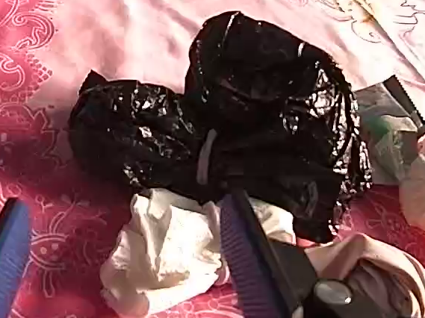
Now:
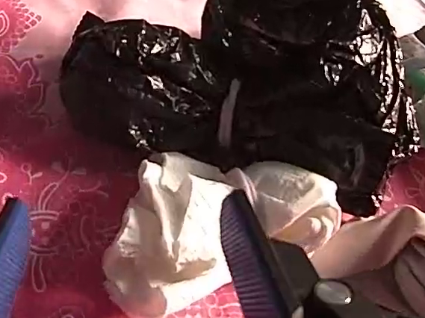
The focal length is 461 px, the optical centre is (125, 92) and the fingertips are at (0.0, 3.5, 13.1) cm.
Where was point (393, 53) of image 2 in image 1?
[347, 105]
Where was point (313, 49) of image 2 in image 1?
[275, 105]
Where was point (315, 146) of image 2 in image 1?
[277, 184]
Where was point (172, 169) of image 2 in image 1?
[157, 201]
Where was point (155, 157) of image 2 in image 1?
[144, 191]
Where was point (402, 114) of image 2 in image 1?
[354, 157]
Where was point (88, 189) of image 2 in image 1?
[90, 217]
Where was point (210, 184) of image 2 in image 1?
[187, 213]
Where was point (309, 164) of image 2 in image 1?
[271, 199]
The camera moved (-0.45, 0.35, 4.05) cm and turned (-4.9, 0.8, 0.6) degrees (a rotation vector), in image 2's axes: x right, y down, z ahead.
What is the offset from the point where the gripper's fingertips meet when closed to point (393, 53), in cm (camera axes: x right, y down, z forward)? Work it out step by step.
Match in image 1: (347, 105)
Lens distortion: too large to triangulate
Depth by eye ≈ 16.3 cm
Right of the camera ≈ 10.8 cm
Down from the camera ≈ -1.6 cm
Offset = (right, down, depth) − fingertips = (10.8, -1.6, 16.3) − (0.0, 3.5, 13.1) = (10.8, -5.1, 3.2) cm
Between the fingers? no
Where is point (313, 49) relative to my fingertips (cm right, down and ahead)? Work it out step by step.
Match in image 1: (275, 105)
Lens distortion: too large to triangulate
Depth by eye ≈ 15.9 cm
Right of the camera ≈ 6.9 cm
Down from the camera ≈ -1.6 cm
Offset = (right, down, depth) − fingertips = (6.9, -1.6, 15.9) − (0.0, 3.5, 13.1) = (6.9, -5.1, 2.8) cm
Between the fingers? no
